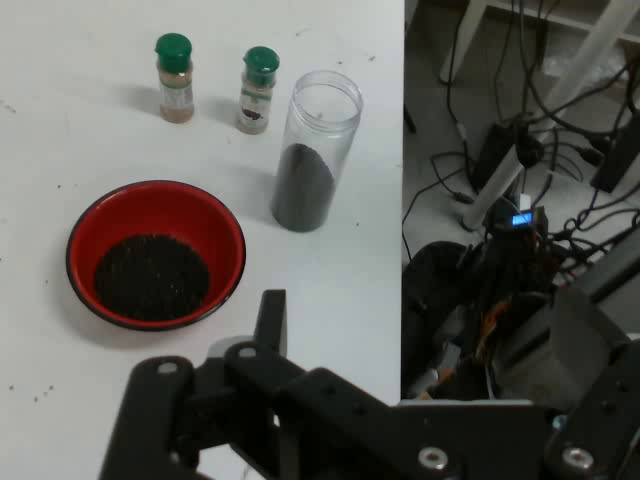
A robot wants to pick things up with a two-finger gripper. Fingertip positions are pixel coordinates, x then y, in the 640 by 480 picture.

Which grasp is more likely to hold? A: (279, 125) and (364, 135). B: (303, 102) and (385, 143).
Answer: A

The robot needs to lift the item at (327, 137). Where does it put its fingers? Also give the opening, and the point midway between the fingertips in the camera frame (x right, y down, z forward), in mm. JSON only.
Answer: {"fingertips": [[277, 109], [367, 134]], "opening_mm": 84, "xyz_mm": [2, -106, 545]}

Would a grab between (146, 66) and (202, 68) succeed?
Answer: Yes

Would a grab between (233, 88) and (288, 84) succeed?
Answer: Yes

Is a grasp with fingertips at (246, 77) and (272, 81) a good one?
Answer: No

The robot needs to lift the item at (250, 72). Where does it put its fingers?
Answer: [[232, 75], [286, 84]]

